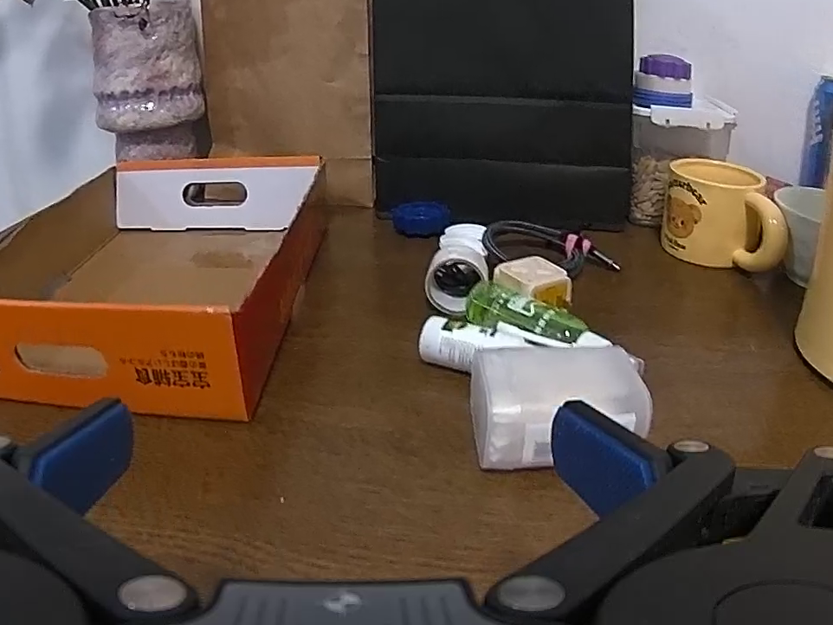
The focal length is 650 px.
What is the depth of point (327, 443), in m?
0.337
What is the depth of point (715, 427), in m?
0.318
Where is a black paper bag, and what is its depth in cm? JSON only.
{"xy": [504, 51], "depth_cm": 59.1}
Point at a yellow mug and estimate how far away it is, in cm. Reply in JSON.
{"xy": [716, 214], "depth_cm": 50.3}
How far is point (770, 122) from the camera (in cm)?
64.0
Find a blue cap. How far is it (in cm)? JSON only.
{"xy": [416, 219], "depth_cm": 61.2}
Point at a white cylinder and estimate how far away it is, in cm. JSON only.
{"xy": [455, 272], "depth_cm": 47.5}
